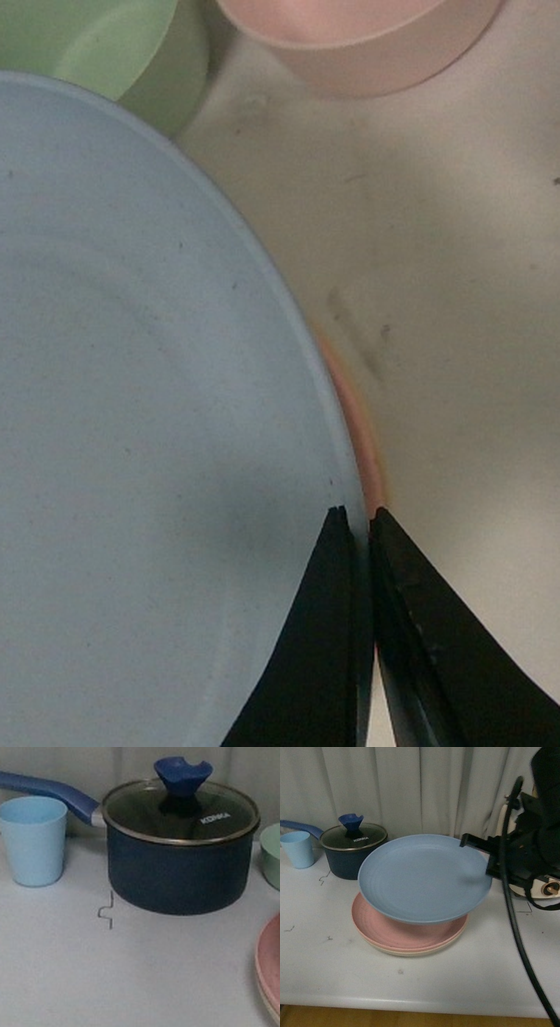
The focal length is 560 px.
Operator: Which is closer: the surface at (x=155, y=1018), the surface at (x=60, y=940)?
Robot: The surface at (x=155, y=1018) is the nearer one.
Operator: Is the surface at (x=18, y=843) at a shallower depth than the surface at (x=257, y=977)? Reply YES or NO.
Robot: NO
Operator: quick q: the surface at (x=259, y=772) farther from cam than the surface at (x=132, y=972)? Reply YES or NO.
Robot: YES
